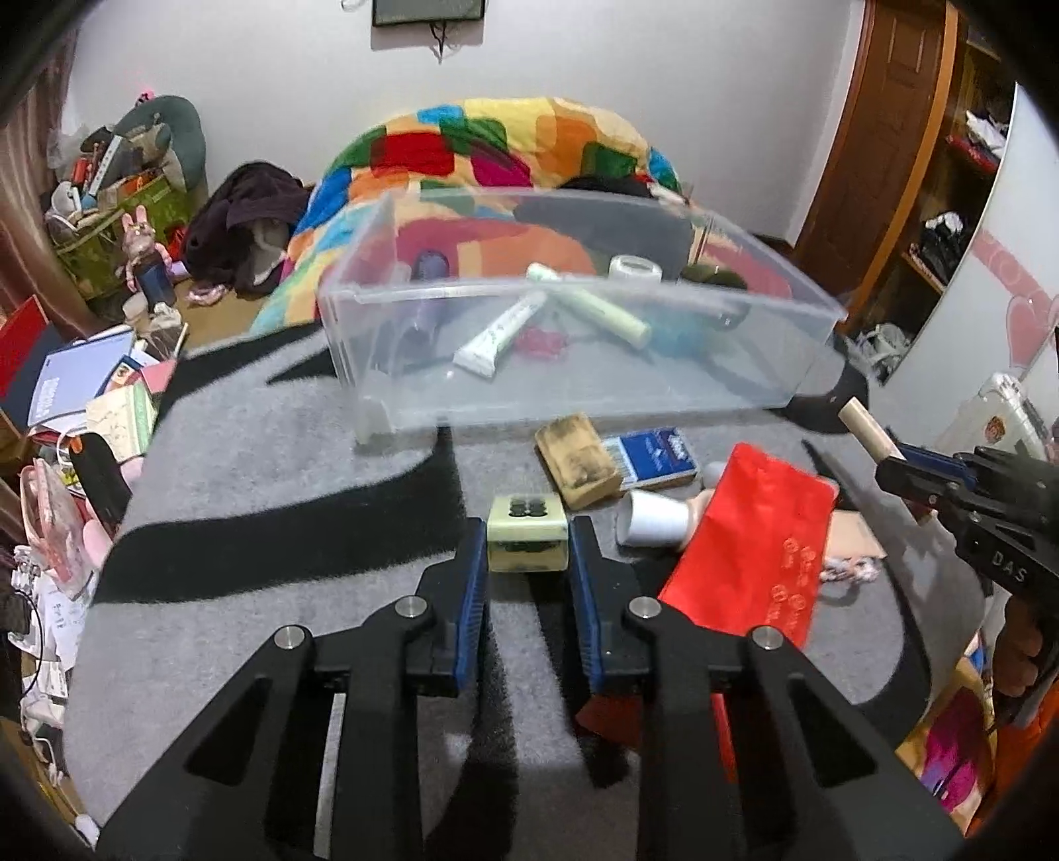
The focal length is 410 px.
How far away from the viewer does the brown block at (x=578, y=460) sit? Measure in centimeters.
Roughly 16.2 cm from the viewpoint.
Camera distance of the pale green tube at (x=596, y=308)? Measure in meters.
Maybe 0.150 m.
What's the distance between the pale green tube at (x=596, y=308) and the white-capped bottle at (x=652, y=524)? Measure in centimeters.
Best guess: 8.3 cm.
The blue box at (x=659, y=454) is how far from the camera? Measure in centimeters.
Around 17.5 cm.
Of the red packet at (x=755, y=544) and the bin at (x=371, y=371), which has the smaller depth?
The closer one is the red packet.
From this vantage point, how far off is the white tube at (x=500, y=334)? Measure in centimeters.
It's roughly 15.3 cm from the lens.
